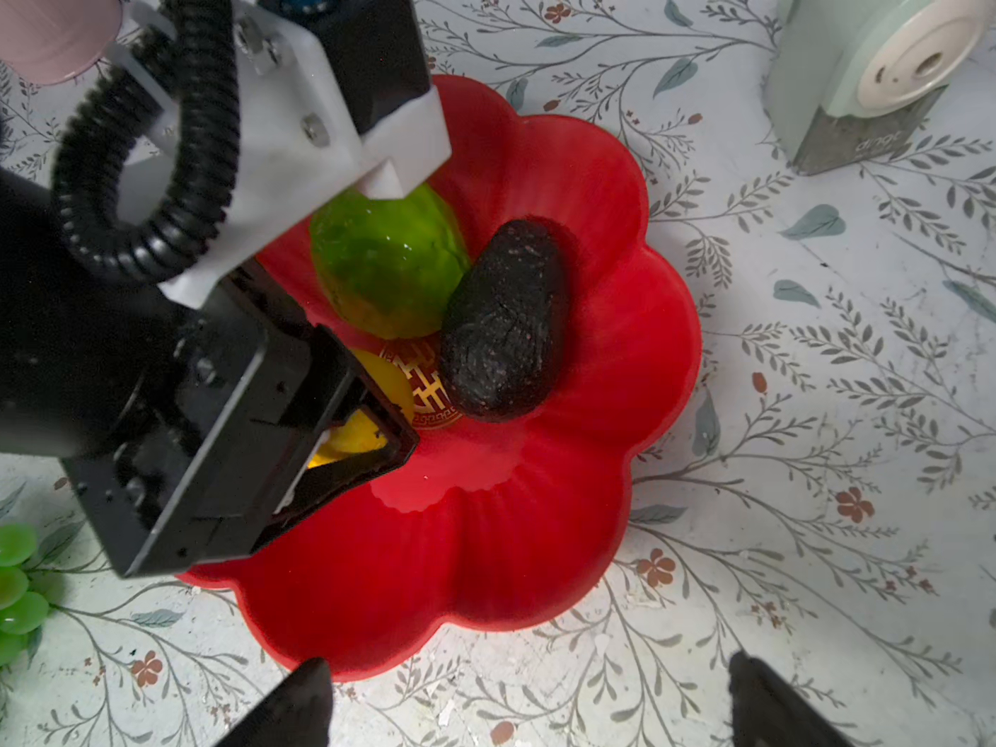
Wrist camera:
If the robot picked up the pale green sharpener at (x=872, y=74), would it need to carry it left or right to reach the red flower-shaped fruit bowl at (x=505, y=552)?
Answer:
left
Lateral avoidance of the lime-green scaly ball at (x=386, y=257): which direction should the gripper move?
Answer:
right
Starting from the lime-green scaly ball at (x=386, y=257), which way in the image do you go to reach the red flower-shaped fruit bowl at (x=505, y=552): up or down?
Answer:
down
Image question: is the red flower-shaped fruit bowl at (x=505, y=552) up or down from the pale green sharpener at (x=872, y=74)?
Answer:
down
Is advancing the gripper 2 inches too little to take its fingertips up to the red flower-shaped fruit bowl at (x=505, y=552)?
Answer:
yep
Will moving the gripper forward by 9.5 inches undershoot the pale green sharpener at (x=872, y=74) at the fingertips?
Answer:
nope
